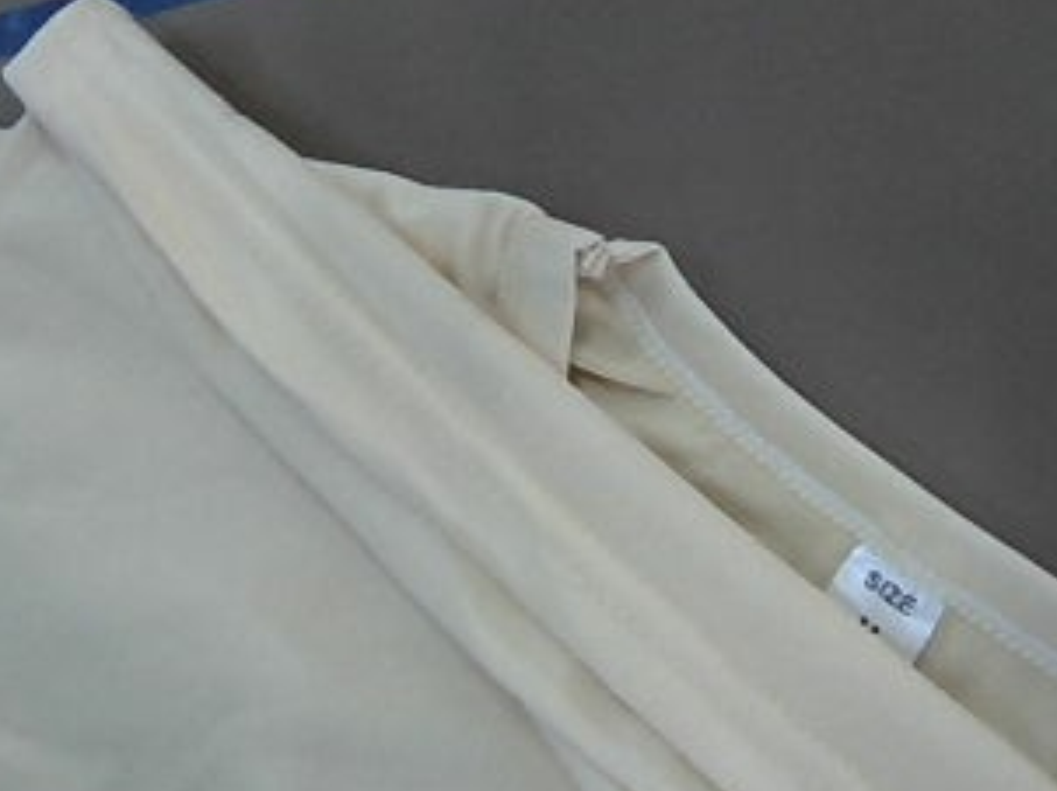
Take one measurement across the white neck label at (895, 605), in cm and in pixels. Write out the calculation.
Real size: about 1.9 cm
Edges: (842, 570), (932, 630)
Apparent size = sqrt((932 - 842)^2 + (630 - 570)^2) = 108 px
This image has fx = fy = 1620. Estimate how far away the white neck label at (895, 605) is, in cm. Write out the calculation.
Depth = focal length * real size / apparent size = 1620 * 1.9 / 108 = 28.5 cm
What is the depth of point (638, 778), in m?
0.293
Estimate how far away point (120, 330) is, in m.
0.342
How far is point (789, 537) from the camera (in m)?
0.305
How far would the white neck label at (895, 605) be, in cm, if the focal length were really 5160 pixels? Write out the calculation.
Depth = focal length * real size / apparent size = 5160 * 1.9 / 108 = 90.8 cm
